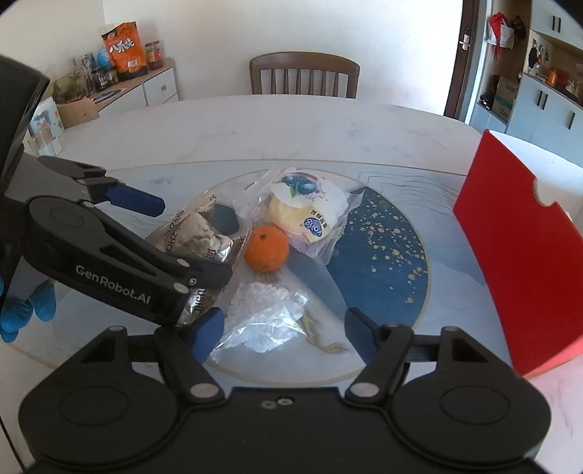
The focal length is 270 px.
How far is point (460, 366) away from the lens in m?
0.061

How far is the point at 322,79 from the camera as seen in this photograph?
979 millimetres

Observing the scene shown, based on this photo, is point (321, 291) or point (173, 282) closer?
point (173, 282)

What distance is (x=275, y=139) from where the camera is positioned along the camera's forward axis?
1.255ft

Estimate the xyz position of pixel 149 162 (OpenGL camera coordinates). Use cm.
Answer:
(-20.5, 13.0, -35.5)

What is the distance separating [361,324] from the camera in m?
0.109

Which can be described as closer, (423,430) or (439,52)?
(423,430)

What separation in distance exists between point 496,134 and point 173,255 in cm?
30.3

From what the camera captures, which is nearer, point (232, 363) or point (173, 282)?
point (173, 282)

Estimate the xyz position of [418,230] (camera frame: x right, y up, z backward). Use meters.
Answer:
(0.136, 0.020, -0.256)

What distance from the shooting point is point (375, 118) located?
17.88 inches

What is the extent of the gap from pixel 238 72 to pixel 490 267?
122.2 centimetres

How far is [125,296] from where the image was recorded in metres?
0.094

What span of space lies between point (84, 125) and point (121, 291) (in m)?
0.761

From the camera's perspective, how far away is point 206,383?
0.059 m

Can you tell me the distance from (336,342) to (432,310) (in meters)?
0.086

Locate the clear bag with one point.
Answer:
(262,321)

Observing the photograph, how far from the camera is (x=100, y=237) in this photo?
0.326 feet
